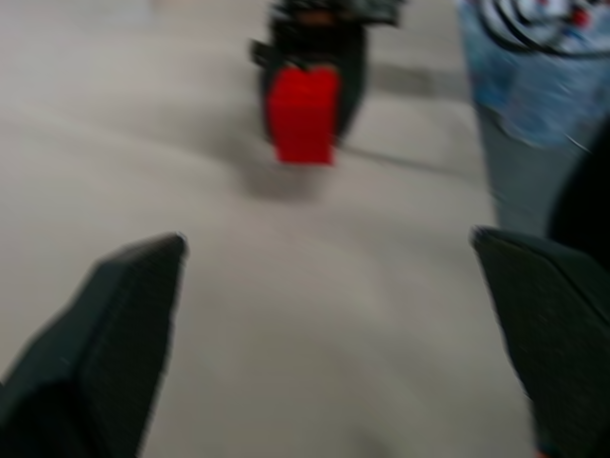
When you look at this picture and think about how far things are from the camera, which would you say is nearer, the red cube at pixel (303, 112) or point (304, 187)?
The red cube at pixel (303, 112).

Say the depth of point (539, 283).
7.7 centimeters.

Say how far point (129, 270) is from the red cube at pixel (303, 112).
13.7 centimeters.

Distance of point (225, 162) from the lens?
26.3 centimeters.

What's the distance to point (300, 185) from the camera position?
24.5 centimeters.

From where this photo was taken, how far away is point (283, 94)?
19.5 centimeters.

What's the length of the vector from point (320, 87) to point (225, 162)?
9.2 centimeters.

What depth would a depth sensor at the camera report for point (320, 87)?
19.6 centimeters.

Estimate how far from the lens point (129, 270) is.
7.3 centimeters.

